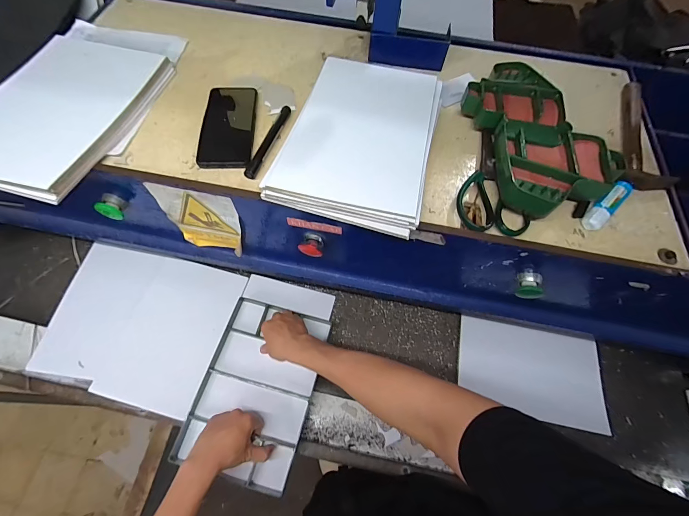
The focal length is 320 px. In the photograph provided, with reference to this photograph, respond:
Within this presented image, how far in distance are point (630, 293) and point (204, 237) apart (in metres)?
0.672

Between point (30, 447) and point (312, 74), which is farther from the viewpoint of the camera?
point (30, 447)

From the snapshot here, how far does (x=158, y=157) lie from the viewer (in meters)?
0.458

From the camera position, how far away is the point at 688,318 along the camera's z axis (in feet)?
1.599

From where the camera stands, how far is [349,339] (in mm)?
665

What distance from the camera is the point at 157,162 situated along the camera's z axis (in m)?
0.455

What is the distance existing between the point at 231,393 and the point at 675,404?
87.7cm

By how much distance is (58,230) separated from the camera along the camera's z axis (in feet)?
2.059

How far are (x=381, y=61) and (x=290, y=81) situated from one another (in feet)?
0.546

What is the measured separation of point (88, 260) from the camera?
0.715 metres

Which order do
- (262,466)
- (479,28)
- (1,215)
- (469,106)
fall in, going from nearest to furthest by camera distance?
(469,106) < (262,466) < (1,215) < (479,28)

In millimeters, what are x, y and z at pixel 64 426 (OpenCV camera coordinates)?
(-1243, 746, 1397)

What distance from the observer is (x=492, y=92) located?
0.495 meters

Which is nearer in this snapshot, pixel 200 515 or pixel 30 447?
pixel 200 515

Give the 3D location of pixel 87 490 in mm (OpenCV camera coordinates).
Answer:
(-1057, 955, 1295)

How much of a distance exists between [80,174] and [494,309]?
0.669 m

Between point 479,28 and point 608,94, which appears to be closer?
point 608,94

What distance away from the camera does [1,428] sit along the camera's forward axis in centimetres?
137.2

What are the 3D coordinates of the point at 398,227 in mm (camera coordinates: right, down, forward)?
(67, -38, 393)

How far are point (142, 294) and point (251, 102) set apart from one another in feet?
1.627

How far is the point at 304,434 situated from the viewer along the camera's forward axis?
23.87 inches

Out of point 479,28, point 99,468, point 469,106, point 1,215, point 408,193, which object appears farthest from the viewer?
point 479,28

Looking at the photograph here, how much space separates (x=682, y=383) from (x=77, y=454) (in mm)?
2104
